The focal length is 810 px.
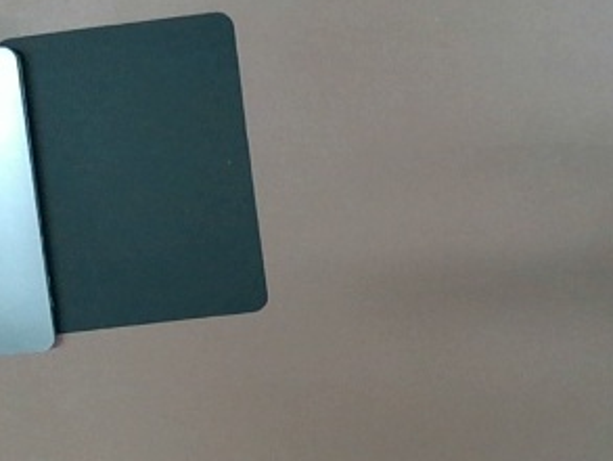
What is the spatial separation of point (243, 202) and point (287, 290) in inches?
2.75

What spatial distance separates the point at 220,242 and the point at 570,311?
255mm

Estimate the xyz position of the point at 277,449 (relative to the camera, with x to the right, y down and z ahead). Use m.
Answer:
(-0.022, 0.160, 0.597)

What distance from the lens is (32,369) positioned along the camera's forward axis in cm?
58.4

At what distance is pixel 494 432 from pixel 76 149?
363 mm

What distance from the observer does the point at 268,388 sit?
589 mm

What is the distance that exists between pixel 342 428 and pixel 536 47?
302 millimetres

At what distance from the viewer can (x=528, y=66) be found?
1.821 feet

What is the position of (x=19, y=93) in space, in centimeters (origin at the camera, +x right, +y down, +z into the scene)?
(-19.3, -9.2, 54.1)

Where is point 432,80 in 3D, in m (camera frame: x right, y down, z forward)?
(0.085, -0.102, 0.555)

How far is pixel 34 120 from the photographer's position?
55.3 centimetres

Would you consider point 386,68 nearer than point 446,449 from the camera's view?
Yes

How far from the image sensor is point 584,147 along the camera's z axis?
0.565m

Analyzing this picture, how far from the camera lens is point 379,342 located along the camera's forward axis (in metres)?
0.585

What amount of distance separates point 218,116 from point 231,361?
175 mm

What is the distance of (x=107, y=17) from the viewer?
543 millimetres

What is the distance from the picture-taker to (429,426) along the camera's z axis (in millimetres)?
597

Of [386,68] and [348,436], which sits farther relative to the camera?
[348,436]

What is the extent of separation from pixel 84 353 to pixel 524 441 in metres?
0.327

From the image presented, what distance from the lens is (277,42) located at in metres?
0.549

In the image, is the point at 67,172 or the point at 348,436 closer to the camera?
the point at 67,172
